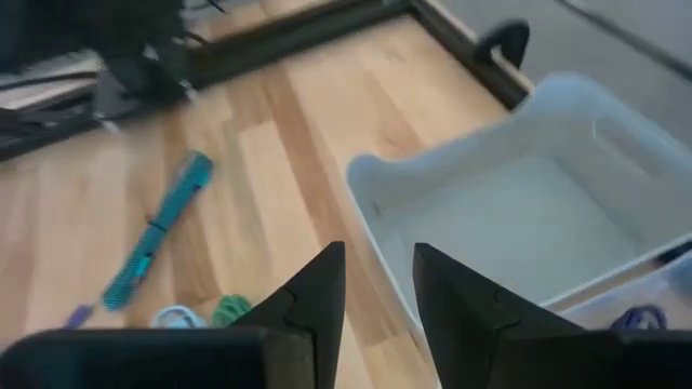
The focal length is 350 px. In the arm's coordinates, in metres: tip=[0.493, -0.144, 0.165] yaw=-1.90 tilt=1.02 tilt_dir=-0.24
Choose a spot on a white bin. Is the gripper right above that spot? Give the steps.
White bin: at (548, 199)
Going straight down, the gripper lands at: (399, 368)
Gap right in the image ≈ 0.131 m
Gap up in the image ≈ 0.120 m
Image right, in the arm's axes = (cos(yaw), sin(yaw)) = (cos(-1.90), sin(-1.90)) = (-0.323, -0.946)
Image up, in the arm's axes = (-sin(yaw), cos(yaw)) = (0.946, -0.323)
Move = gap right × image right + gap up × image up = 0.131 × (-0.323, -0.946) + 0.120 × (0.946, -0.323) = (0.071, -0.163) m
New position = tip + move = (0.493, -0.144) + (0.071, -0.163) = (0.564, -0.307) m
Length of the move = √(0.071² + (-0.163)²) = 0.178 m
Lined up (within 0.02 m)? 0.178 ≥ 0.02, so no
